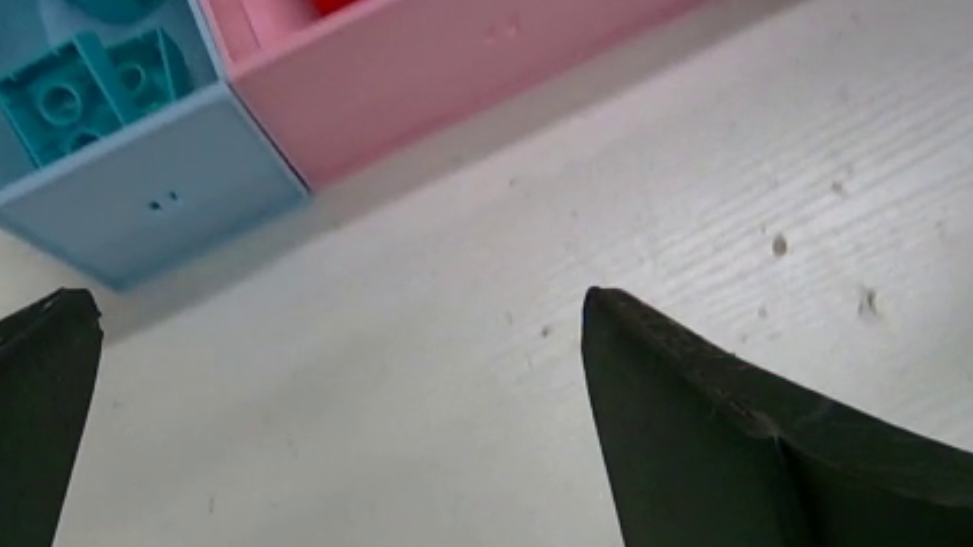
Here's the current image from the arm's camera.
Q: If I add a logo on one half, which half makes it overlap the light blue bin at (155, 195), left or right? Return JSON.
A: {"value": "left"}
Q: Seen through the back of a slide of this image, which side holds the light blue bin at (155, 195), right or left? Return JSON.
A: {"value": "right"}
